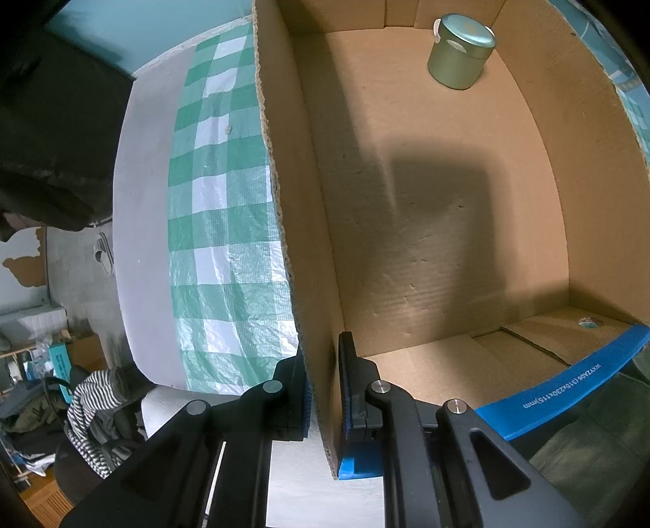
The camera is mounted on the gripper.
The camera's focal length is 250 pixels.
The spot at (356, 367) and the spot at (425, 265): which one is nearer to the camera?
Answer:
The spot at (356, 367).
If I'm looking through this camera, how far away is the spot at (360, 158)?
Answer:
164mm.
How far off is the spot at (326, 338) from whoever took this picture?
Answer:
103mm.
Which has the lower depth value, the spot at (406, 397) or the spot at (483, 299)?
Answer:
The spot at (406, 397).
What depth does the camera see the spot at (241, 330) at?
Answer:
192mm.
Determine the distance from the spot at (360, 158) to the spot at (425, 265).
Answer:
89mm.
